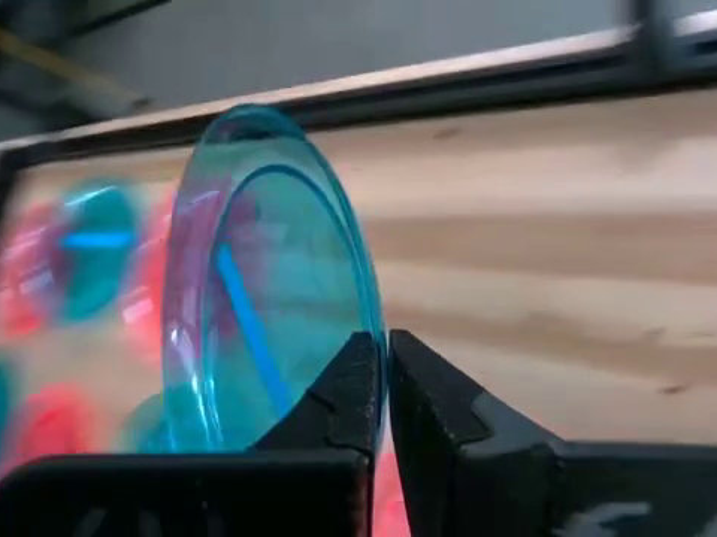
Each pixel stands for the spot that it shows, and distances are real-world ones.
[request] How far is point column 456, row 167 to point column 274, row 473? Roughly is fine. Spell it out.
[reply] two hundred eighty-six millimetres
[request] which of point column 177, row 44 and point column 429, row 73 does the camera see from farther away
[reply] point column 177, row 44
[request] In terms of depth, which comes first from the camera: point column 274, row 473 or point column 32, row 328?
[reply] point column 274, row 473
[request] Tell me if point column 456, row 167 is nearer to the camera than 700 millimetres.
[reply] yes
